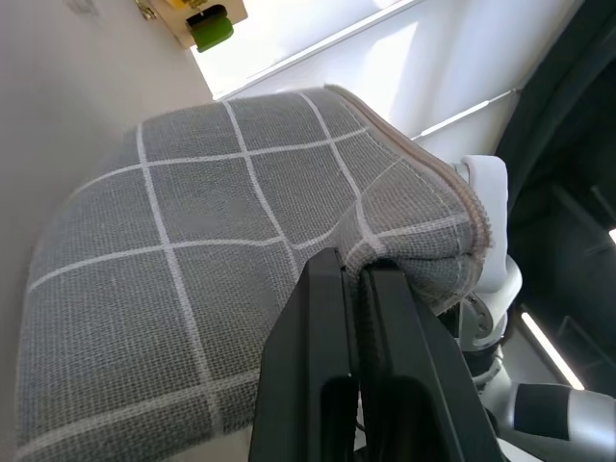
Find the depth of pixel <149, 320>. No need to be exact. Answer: It's 9 centimeters away.
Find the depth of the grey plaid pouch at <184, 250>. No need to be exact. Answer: It's 11 centimeters away.
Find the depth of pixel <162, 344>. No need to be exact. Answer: It's 9 centimeters away.
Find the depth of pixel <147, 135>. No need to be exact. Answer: It's 16 centimeters away.
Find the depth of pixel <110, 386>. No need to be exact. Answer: It's 8 centimeters away.
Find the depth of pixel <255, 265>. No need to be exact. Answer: It's 11 centimeters away.
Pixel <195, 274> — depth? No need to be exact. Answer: That's 11 centimeters.
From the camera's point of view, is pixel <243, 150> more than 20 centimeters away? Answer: Nope.
